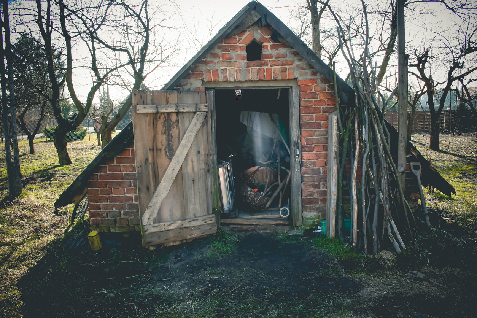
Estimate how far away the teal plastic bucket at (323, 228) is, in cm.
356.8
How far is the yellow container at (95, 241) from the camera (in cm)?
342.8
